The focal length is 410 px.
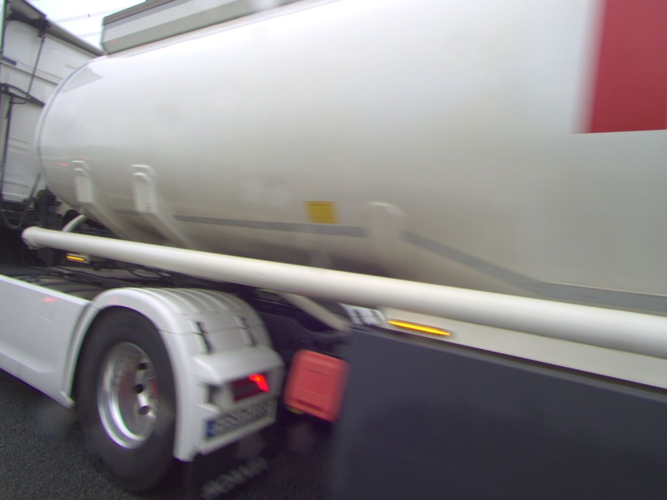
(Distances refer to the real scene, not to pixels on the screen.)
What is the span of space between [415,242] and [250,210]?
953 millimetres

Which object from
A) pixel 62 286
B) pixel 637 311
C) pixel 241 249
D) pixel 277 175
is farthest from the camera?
pixel 62 286

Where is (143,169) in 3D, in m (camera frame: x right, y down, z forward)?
(-1.23, -0.50, 2.70)

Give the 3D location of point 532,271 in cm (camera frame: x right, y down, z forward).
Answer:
(76, 8, 154)

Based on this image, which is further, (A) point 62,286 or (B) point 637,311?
(A) point 62,286

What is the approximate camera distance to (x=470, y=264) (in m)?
1.61

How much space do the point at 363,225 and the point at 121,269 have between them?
1.87 m

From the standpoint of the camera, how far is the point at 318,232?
1.94 m

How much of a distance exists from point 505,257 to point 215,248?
1921 mm

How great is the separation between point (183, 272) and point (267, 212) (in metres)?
0.62

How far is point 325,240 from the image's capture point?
84.2 inches

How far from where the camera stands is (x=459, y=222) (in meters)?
1.57

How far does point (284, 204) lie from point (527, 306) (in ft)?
4.17

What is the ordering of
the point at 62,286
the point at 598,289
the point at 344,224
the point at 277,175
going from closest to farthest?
the point at 598,289 < the point at 344,224 < the point at 277,175 < the point at 62,286

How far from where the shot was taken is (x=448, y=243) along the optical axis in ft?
5.36

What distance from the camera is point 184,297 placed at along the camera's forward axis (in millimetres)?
4054

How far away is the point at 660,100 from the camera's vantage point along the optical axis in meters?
1.15

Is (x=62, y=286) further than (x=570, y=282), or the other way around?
(x=62, y=286)

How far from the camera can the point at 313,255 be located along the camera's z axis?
237 cm

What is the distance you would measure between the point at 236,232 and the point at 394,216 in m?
1.18

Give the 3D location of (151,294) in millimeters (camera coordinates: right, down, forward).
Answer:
(-1641, 388, 3757)

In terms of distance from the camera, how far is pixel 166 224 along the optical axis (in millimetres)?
3105

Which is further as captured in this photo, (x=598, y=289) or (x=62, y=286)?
(x=62, y=286)
